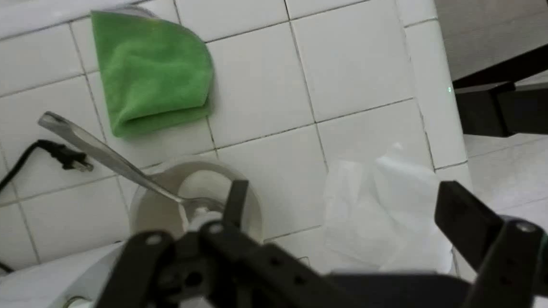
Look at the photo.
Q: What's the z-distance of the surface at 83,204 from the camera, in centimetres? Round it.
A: Depth: 39 cm.
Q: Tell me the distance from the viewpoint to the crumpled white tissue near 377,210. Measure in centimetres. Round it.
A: About 34 cm.
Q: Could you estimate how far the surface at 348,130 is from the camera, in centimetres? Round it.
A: Around 38 cm.
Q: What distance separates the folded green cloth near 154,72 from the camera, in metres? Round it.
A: Somewhere near 0.35 m.
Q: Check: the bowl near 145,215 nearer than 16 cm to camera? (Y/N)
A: N
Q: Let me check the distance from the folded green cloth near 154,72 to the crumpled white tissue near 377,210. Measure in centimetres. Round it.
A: 26 cm or so.
